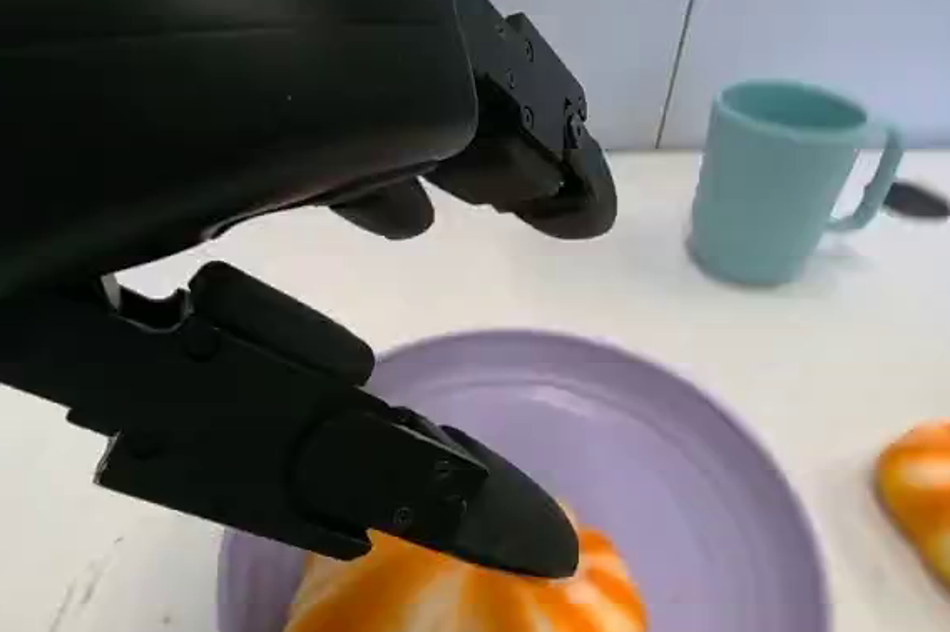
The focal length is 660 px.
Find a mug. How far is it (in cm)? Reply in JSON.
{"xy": [785, 141], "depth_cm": 31.7}
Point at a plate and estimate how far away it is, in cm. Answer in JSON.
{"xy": [621, 438], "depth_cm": 28.3}
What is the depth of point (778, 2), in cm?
44.6
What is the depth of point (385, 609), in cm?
18.0
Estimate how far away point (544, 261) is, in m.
0.40
